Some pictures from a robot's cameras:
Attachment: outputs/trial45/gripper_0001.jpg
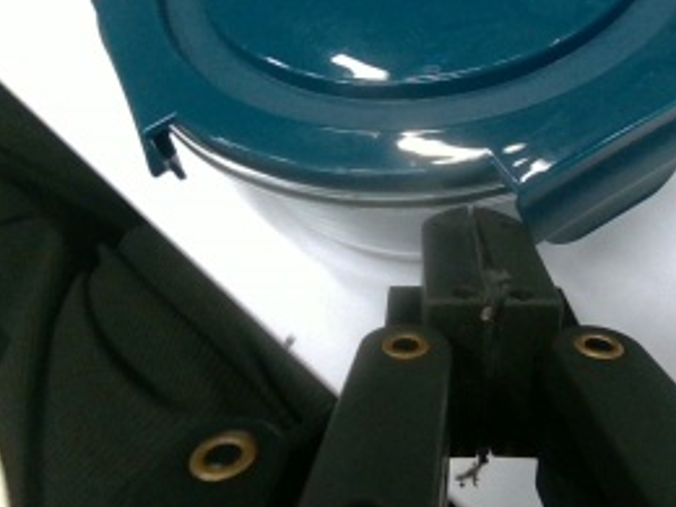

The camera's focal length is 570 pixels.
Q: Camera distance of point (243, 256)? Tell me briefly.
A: The camera is 18.1 centimeters from point (243, 256).
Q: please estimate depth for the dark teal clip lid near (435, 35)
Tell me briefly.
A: Maybe 9.3 centimeters.
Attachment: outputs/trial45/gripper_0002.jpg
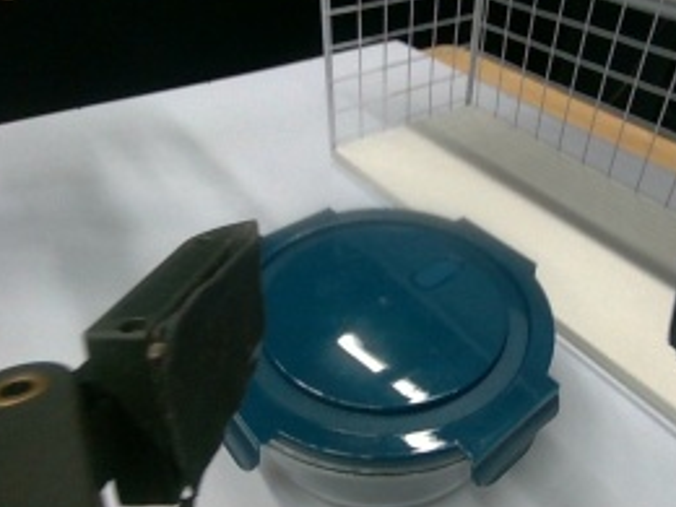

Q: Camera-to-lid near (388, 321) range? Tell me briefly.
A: The depth is 23.8 centimeters.
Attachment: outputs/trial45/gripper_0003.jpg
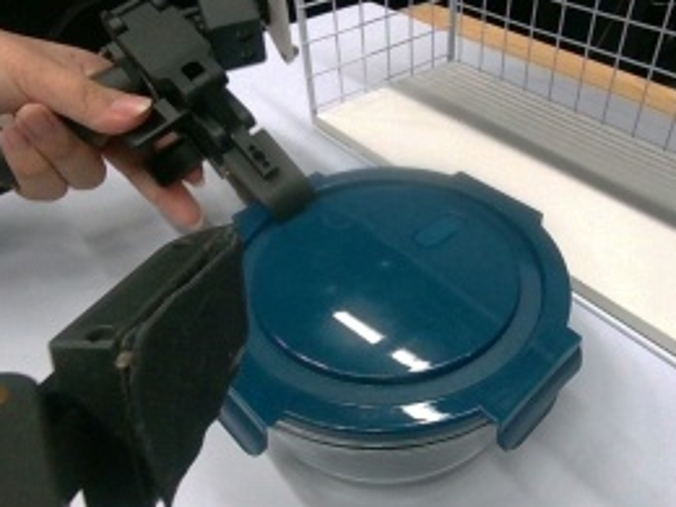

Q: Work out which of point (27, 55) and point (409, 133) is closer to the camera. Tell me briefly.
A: Point (27, 55) is nearer.
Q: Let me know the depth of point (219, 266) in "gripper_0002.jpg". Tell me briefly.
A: I'd say 8.5 centimeters.
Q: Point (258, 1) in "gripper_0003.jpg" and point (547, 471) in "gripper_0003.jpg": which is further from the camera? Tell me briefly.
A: The farther one is point (258, 1) in "gripper_0003.jpg".
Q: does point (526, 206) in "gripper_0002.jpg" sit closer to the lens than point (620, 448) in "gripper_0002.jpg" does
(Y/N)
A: N.
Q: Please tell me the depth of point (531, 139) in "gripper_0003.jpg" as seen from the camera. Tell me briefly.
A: Depth: 39.7 centimeters.
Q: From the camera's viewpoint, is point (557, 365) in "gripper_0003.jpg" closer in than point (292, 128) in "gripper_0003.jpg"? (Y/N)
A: Y.
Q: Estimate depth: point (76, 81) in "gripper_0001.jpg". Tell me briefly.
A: I'd say 23.5 centimeters.
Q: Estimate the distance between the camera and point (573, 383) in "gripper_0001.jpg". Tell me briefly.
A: The camera is 6.4 centimeters from point (573, 383) in "gripper_0001.jpg".
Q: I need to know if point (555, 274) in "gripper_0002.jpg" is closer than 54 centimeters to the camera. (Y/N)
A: Y.
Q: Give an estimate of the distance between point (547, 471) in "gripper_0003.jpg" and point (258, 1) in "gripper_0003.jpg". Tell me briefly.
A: Looks like 27.0 centimeters.
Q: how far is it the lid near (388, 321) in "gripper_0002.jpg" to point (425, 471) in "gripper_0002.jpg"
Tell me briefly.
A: Straight line: 6.4 centimeters.
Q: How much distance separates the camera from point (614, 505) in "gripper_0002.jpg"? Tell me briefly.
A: The camera is 24.2 centimeters from point (614, 505) in "gripper_0002.jpg".
